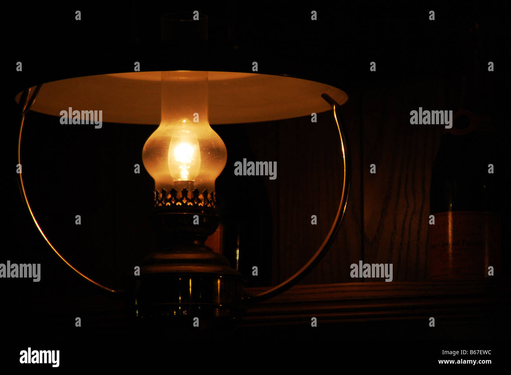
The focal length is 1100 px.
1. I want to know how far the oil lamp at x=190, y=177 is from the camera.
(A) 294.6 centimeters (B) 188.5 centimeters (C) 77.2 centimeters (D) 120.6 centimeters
(D)
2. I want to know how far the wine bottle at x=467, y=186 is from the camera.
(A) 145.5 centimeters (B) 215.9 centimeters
(A)
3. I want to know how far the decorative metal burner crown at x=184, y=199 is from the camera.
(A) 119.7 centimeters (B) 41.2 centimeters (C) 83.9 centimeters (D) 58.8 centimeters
(A)
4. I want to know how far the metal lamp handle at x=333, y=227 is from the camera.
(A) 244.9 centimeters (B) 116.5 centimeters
(B)
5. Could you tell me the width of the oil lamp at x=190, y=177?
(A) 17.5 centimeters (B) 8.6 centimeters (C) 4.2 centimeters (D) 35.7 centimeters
(D)
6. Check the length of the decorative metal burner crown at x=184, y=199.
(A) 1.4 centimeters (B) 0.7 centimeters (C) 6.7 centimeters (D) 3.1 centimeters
(C)
